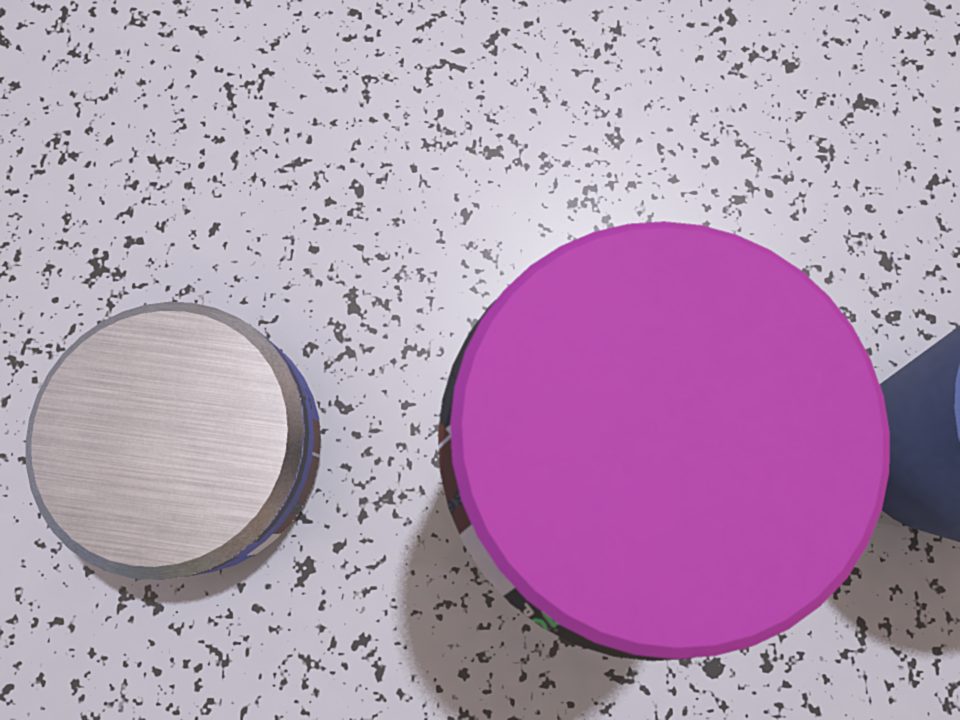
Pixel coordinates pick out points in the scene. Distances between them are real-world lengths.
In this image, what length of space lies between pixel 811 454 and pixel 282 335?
199 millimetres

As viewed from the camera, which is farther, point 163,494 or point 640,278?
point 163,494

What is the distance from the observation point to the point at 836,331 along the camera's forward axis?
0.139m

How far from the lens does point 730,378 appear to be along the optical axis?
13.7 cm

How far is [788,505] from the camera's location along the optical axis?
0.436 feet

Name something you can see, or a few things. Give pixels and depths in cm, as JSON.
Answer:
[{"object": "jar", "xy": [664, 443], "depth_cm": 13.5}]

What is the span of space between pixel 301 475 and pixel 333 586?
0.142 ft

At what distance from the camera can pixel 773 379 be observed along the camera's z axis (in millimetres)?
137

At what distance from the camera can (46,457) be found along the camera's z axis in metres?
0.245

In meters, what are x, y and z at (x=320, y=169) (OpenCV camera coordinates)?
(-0.058, -0.070, 0.300)

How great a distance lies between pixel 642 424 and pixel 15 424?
23.8 centimetres

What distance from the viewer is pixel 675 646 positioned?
0.423ft

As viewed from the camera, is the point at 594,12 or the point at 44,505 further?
the point at 594,12

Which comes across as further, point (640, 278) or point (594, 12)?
point (594, 12)

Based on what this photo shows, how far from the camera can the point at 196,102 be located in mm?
306

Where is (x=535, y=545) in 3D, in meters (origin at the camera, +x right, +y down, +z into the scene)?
(0.009, 0.030, 0.132)

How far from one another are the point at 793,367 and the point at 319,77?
230mm

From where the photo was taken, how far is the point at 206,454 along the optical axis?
0.805ft
